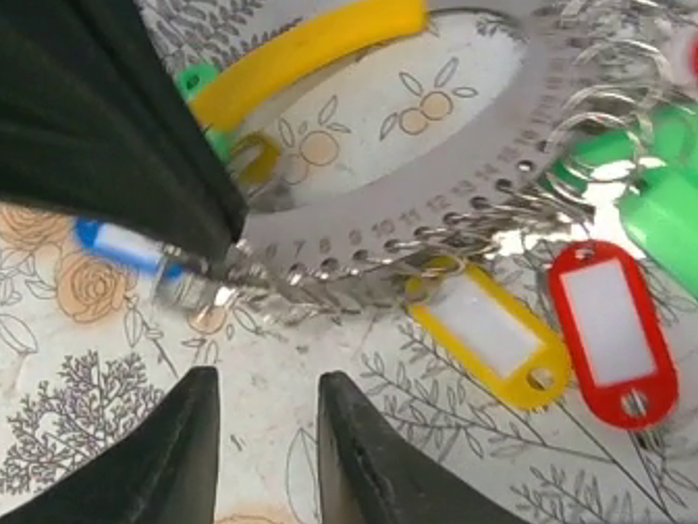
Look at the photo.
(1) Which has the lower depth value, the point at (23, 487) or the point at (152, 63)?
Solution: the point at (152, 63)
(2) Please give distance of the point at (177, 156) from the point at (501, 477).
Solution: 109 mm
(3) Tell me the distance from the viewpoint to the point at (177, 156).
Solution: 178 mm
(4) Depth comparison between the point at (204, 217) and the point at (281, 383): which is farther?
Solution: the point at (281, 383)
